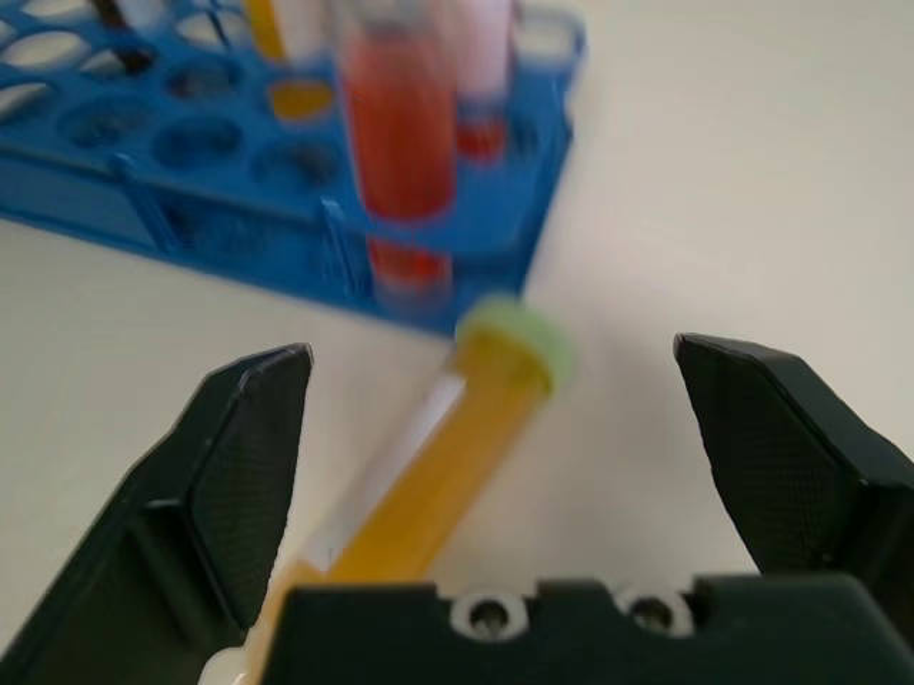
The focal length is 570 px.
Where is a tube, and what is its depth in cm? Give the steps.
Pixel: (436, 464)
Edges: (363, 473), (450, 535)
Size in pixels = sqrt((450 - 363)^2 + (535 - 473)^2) = 107 px
Real size ≈ 2.7 cm
Distance from the camera = focal length * real size / size in pixels = 570 * 2.7 / 107 = 14.4 cm
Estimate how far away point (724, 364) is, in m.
0.086
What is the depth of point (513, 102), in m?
0.184
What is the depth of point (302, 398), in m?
0.098
